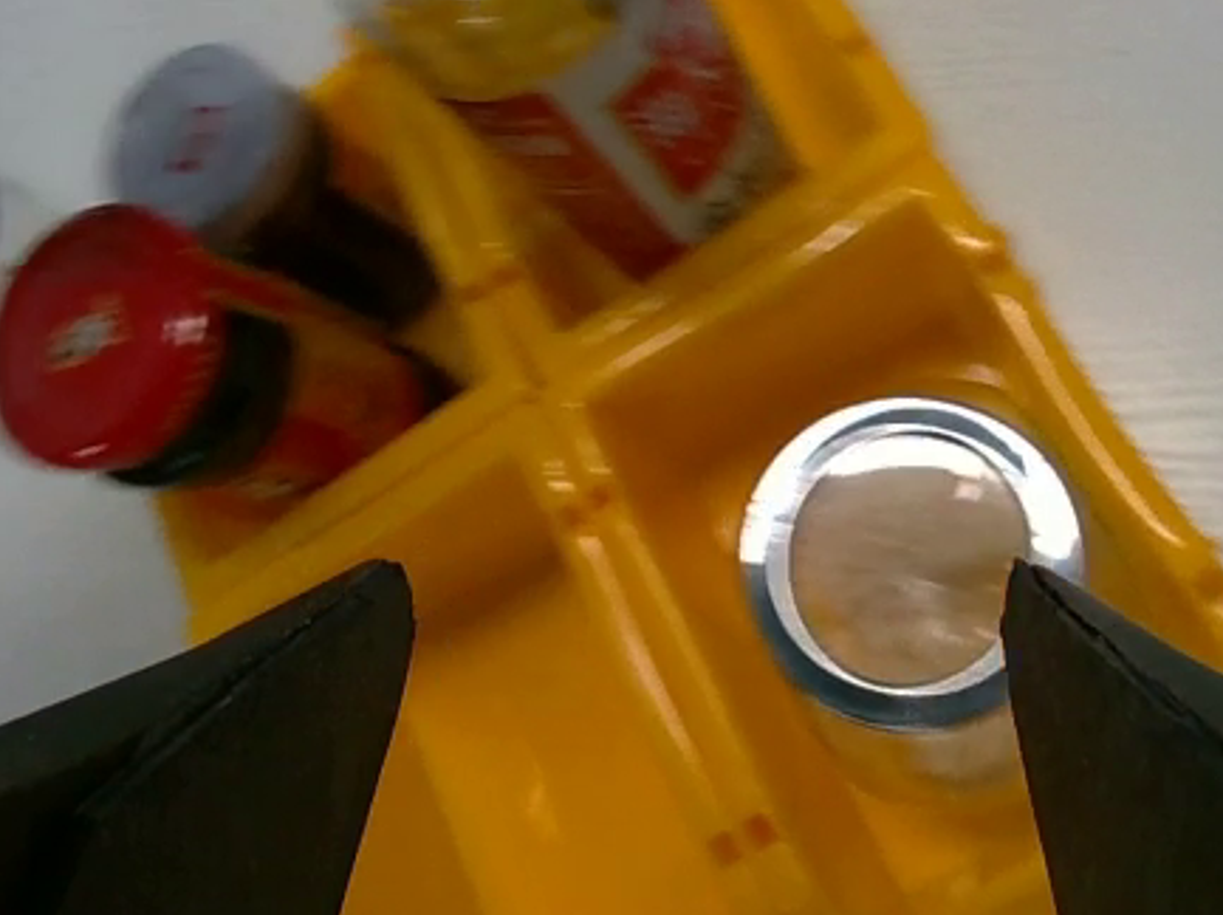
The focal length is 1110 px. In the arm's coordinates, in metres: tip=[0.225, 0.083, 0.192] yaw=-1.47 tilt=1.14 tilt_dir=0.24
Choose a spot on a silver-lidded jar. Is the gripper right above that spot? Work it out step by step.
Silver-lidded jar: at (893, 518)
Going straight down, the gripper lands at: (831, 634)
Gap right in the picture: about 0.012 m
Gap up in the picture: about 0.024 m
Picture right, in the arm's axes = (cos(yaw), sin(yaw)) = (cos(-1.47), sin(-1.47)) = (0.101, -0.995)
Picture up, in the arm's axes = (-sin(yaw), cos(yaw)) = (0.995, 0.101)
Move = gap right * picture right + gap up * picture up = 0.012 * (0.101, -0.995) + 0.024 * (0.995, 0.101) = (0.025, -0.010) m
Target = tip + move = (0.225, 0.083) + (0.025, -0.010) = (0.250, 0.073) m
Distance to move = sqrt(0.025^2 + (-0.010)^2) = 0.027 m
Lined up (within 0.02 m)? 0.027 >= 0.02, so no
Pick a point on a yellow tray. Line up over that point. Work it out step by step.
Yellow tray: at (628, 905)
Going straight down, the gripper lands at: (831, 634)
Gap right in the picture: about -0.086 m
Gap up in the picture: about -0.070 m
Picture right, in the arm's axes = (cos(yaw), sin(yaw)) = (cos(-1.47), sin(-1.47)) = (0.101, -0.995)
Picture up, in the arm's axes = (-sin(yaw), cos(yaw)) = (0.995, 0.101)
Move = gap right * picture right + gap up * picture up = -0.086 * (0.101, -0.995) + (-0.070) * (0.995, 0.101) = (-0.078, 0.078) m
Target = tip + move = (0.225, 0.083) + (-0.078, 0.078) = (0.147, 0.161) m
Distance to move = sqrt((-0.078)^2 + 0.078^2) = 0.110 m
Lined up already (within 0.02 m)? 0.110 >= 0.02, so no
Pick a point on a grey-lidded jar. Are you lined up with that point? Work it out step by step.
Grey-lidded jar: at (221, 148)
Going straight down, the gripper lands at: (831, 634)
Gap right in the picture: about -0.177 m
Gap up in the picture: about 0.140 m
Picture right, in the arm's axes = (cos(yaw), sin(yaw)) = (cos(-1.47), sin(-1.47)) = (0.101, -0.995)
Picture up, in the arm's axes = (-sin(yaw), cos(yaw)) = (0.995, 0.101)
Move = gap right * picture right + gap up * picture up = -0.177 * (0.101, -0.995) + 0.140 * (0.995, 0.101) = (0.121, 0.190) m
Target = tip + move = (0.225, 0.083) + (0.121, 0.190) = (0.346, 0.273) m
Distance to move = sqrt(0.121^2 + 0.190^2) = 0.225 m
Lined up (within 0.02 m)? 0.225 >= 0.02, so no
